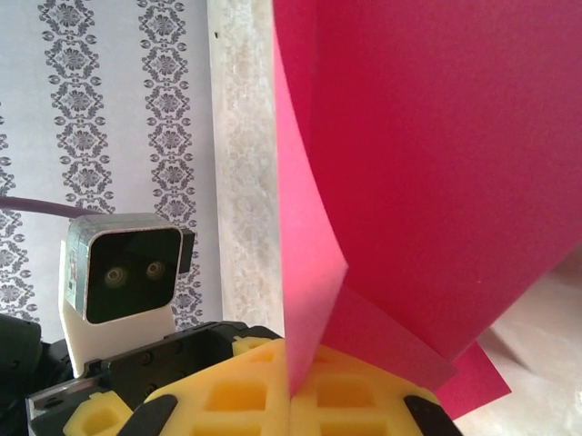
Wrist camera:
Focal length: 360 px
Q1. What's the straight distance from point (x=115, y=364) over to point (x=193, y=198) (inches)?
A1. About 18.4 inches.

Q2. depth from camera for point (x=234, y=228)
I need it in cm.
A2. About 46.3 centimeters.

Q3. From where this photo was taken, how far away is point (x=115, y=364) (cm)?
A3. About 14.1 centimeters.

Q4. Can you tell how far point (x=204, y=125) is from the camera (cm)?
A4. About 56.5 centimeters.

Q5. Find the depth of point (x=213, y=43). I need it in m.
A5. About 0.485 meters.

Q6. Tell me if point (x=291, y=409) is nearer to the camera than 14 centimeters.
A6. Yes.

